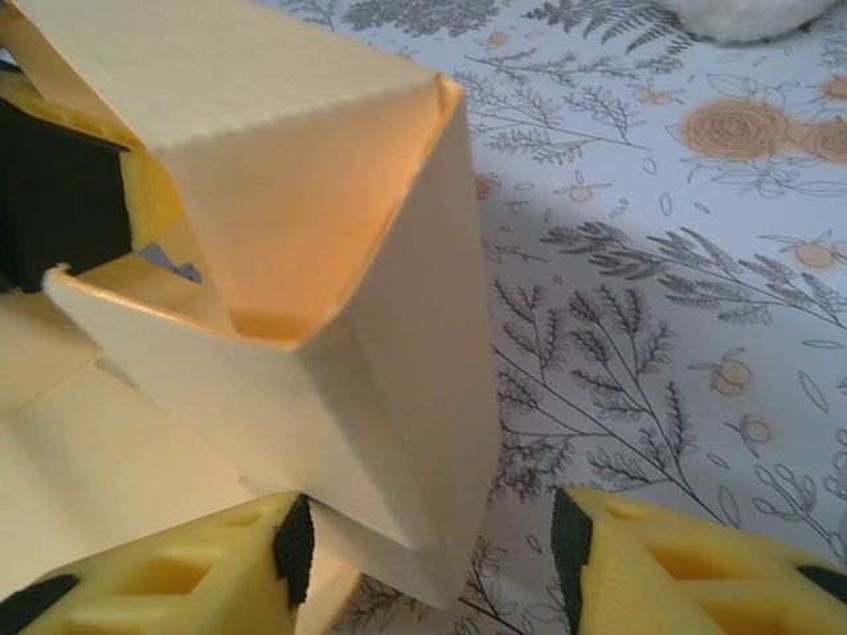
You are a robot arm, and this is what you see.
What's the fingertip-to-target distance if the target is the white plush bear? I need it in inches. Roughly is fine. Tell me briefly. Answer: It's 11 in.
